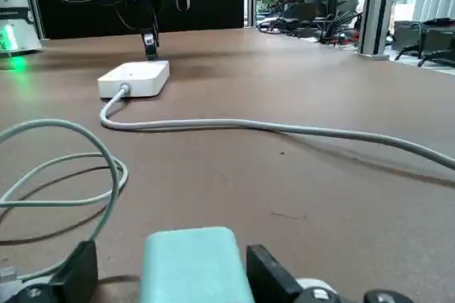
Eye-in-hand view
> How far apart sideways are the gripper tips and the charger at (192, 292), and in what direction?
0.8 cm to the right.
